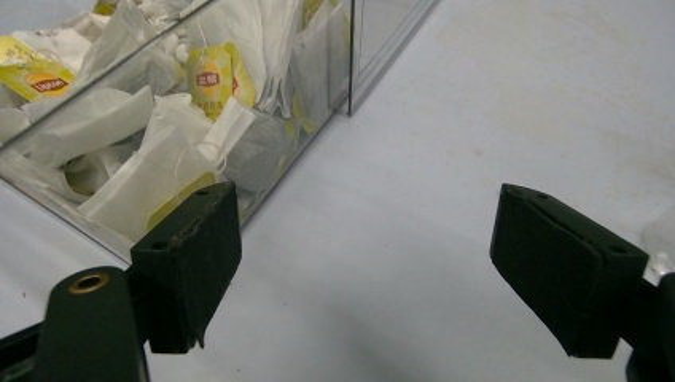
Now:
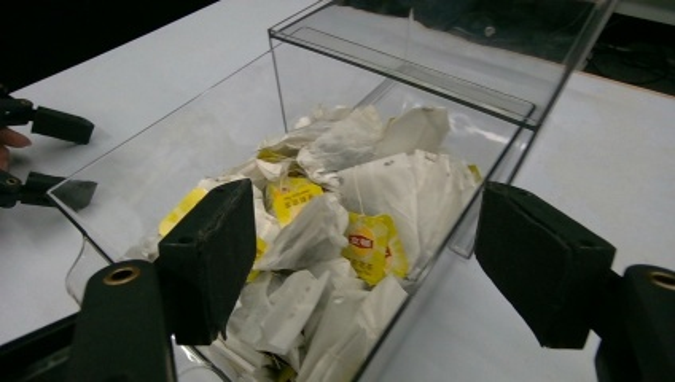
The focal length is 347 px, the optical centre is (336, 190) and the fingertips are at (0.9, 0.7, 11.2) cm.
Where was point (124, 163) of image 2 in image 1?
out of view
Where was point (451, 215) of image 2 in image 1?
[296, 32]
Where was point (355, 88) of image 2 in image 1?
out of view
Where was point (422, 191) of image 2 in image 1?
[269, 18]
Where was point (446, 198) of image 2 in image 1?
[290, 12]
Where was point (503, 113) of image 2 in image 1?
out of view
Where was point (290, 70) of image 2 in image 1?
out of view
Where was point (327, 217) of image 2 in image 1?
[155, 43]
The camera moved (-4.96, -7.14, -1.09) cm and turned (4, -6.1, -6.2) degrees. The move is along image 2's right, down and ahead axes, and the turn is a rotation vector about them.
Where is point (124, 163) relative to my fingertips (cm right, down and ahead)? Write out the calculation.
In image 1: out of view, so can't triangulate
Depth ≈ 16.2 cm
Right of the camera = (x - centre x) × depth / focal length = (124 - 336) × 16.2 / 347 = -9.9 cm
Down from the camera = (y - centre y) × depth / focal length = (163 - 190) × 16.2 / 347 = -1.3 cm
From the fingertips = (right, down, depth) - fingertips = (-9.9, -1.3, 16.2) - (0.9, 0.7, 11.2) = (-10.8, -2.0, 5.0) cm
Between the fingers? no
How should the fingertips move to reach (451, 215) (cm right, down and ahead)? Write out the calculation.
In image 1: (296, 32)
Lens distortion: small
Without the rotation = (296, 32) rotated by (-4, 6.1, 6.2) degrees = (349, 60)
Parallax in y = 60 - 215 = -155 px
Pixels from centre = 60 - 190 = -130 px
Depth = (focal length × move down - pixels from centre × move ahead) / parallax = (347 × (-7.14) - (-130) × (-1.09)) / (-155) = (-2477.58 - 141.7) / (-155) = -2619.28 / (-155) = 16.9 cm
Right of the camera = (x - centre x) × depth / focal length = (451 - 336) × 16.9 / 347 = 5.6 cm
Down from the camera = (y - centre y) × depth / focal length = (215 - 190) × 16.9 / 347 = 1.2 cm
From the fingertips = (right, down, depth) - fingertips = (5.6, 1.2, 16.9) - (0.9, 0.7, 11.2) = (4.7, 0.5, 5.7) cm
Between the fingers? no
